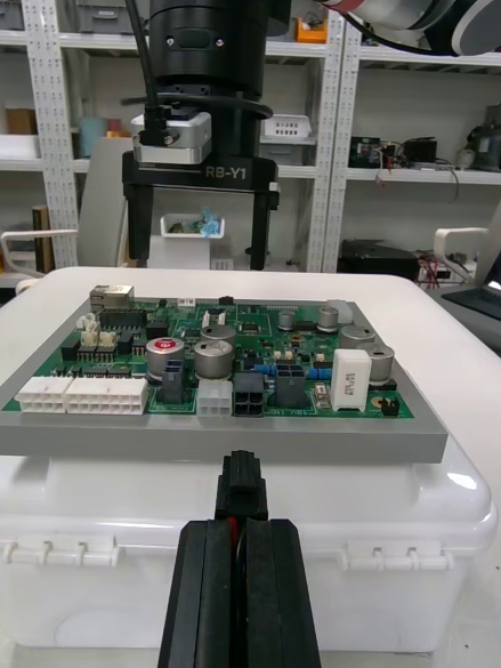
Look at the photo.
Question: Camera distance of the surface at (491, 357), in centimeters?
Answer: 59.5

Question: So how far away from us is the surface at (386, 214) in this picture, in centimeters?
Answer: 282.5

Question: Please determine how far apart the surface at (491, 357) and the surface at (469, 355) are. Use centimeters.
Answer: 2.8

Question: How far off is the surface at (465, 225) from whoever took this picture, in centimeters?
Answer: 288.3

